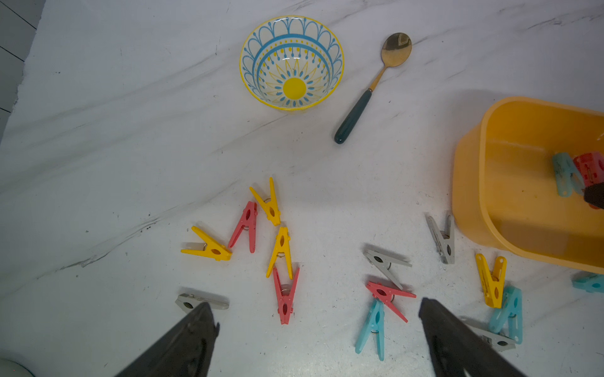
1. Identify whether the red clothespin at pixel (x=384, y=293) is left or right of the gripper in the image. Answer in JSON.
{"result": "right"}
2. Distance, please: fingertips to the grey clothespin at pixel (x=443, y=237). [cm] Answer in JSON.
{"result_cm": 22.8}
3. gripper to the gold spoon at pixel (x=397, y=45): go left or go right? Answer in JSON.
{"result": "right"}
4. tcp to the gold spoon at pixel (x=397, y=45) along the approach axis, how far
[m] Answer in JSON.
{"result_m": 0.288}
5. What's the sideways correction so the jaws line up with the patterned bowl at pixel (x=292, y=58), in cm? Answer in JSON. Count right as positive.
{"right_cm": -2.3}
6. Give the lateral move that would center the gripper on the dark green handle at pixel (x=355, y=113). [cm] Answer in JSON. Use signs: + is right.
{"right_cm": 6.1}
